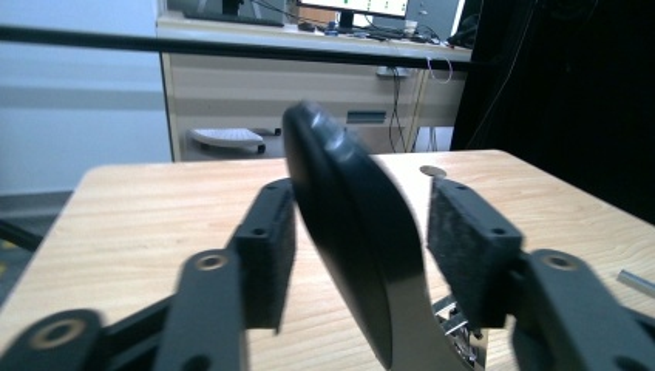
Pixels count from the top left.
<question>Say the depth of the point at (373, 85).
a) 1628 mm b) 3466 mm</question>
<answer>a</answer>
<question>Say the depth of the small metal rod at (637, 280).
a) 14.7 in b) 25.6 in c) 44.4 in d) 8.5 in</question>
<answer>a</answer>
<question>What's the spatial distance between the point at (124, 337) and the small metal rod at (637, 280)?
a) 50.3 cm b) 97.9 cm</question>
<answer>a</answer>
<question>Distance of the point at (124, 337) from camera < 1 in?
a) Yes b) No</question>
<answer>b</answer>
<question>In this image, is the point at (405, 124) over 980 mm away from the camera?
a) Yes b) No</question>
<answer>a</answer>
